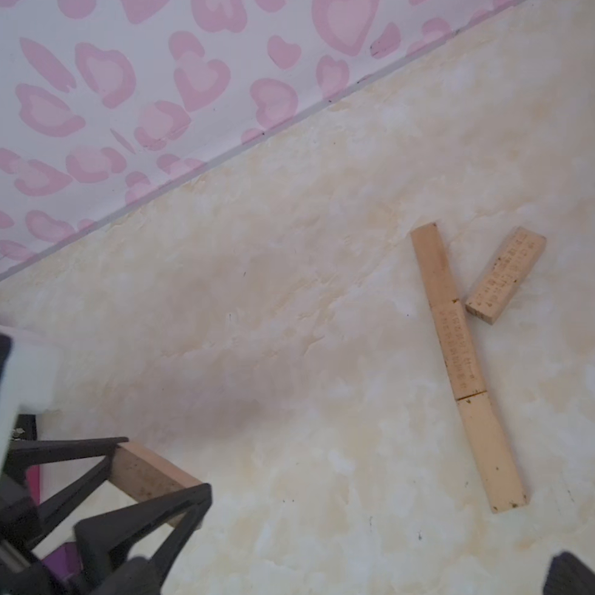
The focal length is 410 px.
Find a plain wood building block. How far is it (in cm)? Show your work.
Pixel: (524, 245)
Endpoints: (476, 316), (533, 232)
Size in the image = √((533 − 476)² + (316 − 232)²) = 102 px
Physical size ≈ 7.9 cm
Distance = focal length × physical size / size in the image = 410 × 7.9 / 102 = 31.8 cm
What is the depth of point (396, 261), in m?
0.382
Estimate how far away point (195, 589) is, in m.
0.347
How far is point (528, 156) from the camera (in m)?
0.369
